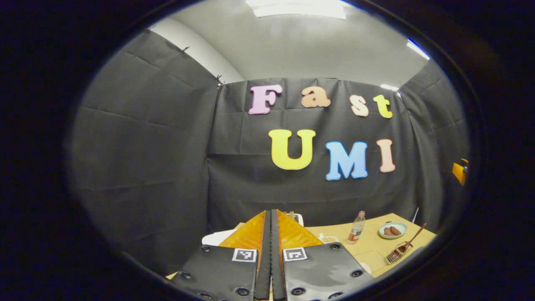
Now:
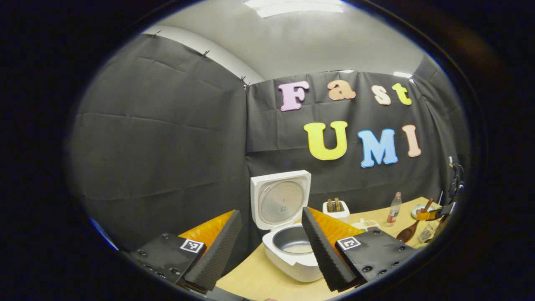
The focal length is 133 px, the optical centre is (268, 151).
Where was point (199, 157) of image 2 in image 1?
[157, 156]
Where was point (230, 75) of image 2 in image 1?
[204, 73]
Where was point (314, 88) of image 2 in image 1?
[287, 93]
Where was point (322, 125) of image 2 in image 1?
[289, 133]
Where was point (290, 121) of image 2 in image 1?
[256, 125]
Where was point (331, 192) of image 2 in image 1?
[291, 203]
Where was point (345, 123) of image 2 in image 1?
[313, 133]
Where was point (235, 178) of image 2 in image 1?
[193, 179]
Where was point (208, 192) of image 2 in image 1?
[164, 192]
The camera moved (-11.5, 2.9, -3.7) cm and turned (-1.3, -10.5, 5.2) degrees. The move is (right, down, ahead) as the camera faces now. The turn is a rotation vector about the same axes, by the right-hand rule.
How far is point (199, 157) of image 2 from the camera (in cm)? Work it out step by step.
Same point in image 1: (157, 156)
Lens distortion: too large to triangulate
Depth by eye ~ 74.7 cm
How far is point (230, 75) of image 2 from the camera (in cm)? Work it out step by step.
Same point in image 1: (204, 73)
Lens distortion: too large to triangulate
Depth by eye ~ 109.2 cm
